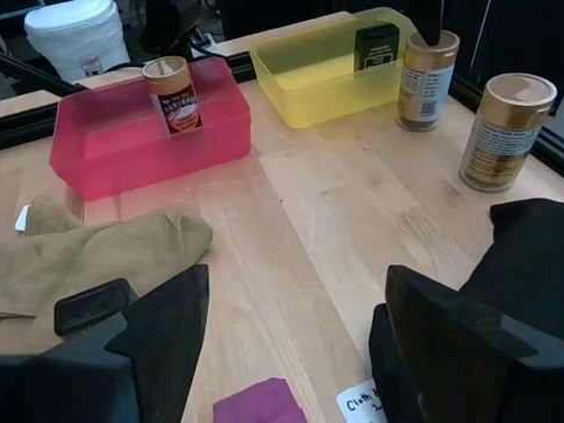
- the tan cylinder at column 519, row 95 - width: 6 cm
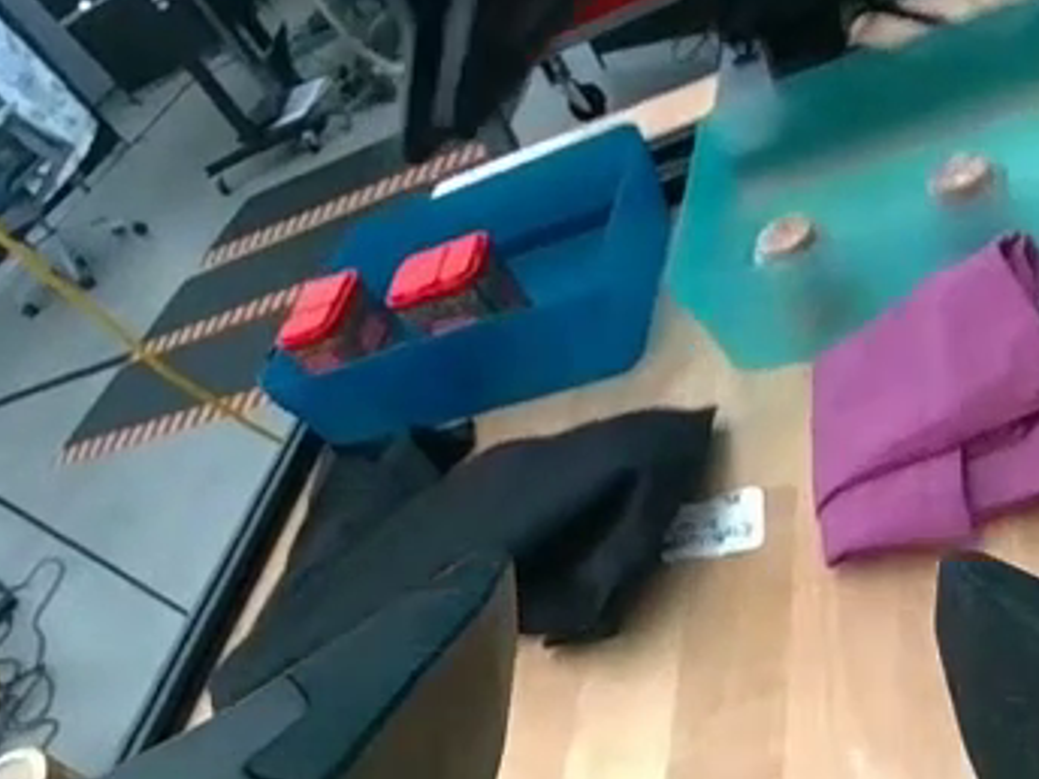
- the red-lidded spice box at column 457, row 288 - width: 5 cm
